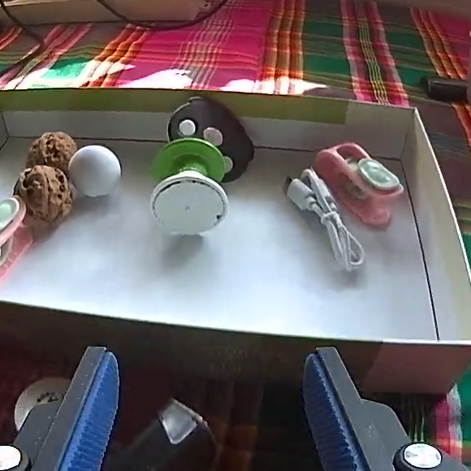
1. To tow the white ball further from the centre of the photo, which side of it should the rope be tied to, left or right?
left
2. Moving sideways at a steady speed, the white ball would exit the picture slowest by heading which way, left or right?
right
